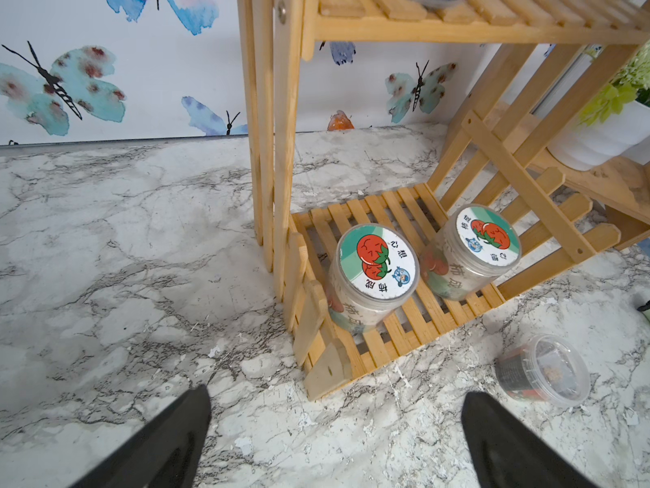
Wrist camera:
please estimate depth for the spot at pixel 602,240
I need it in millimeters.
254 millimeters.
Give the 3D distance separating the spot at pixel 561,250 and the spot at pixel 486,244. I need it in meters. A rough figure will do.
0.08 meters.
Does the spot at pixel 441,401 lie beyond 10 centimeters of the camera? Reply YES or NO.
YES.
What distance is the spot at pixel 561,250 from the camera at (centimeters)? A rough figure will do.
29 centimeters.
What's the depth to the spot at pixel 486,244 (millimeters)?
289 millimeters.
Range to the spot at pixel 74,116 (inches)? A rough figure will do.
15 inches.
